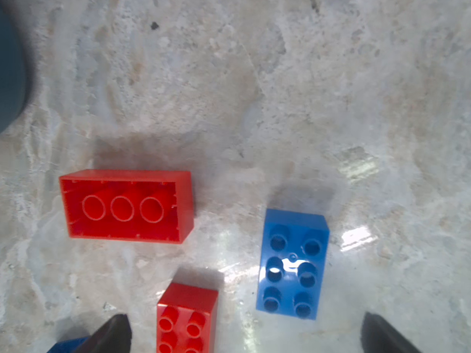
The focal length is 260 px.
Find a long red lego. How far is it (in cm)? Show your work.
Position in the image: (187, 303)
Endpoints: (156, 343), (213, 348)
Size in the image = sqrt((213 - 156)**2 + (348 - 343)**2) = 57 px
Physical size ~ 3.2 cm
Depth = focal length * physical size / size in the image = 260 * 3.2 / 57 = 14.6 cm
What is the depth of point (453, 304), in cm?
14.0
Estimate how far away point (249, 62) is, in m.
0.127
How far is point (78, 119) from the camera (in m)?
0.147
